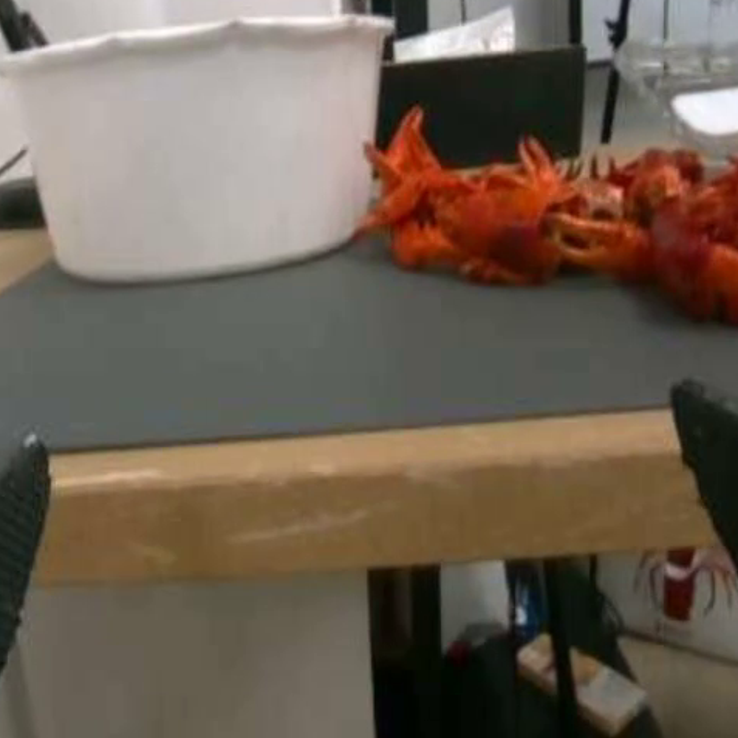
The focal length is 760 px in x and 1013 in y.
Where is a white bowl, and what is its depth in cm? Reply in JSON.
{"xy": [192, 149], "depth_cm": 35.0}
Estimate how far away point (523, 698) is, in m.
1.23
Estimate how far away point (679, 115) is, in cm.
41.2
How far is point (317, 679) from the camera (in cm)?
98.3
